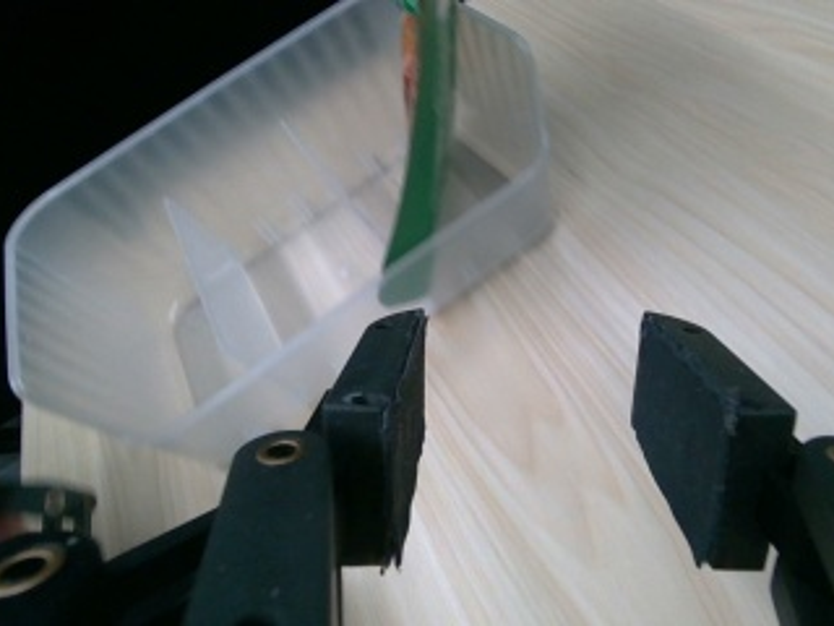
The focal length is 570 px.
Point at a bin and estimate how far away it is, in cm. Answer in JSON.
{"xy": [92, 285], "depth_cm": 29.5}
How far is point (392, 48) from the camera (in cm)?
32.2
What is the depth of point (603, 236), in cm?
28.3
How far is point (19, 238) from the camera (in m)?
0.265
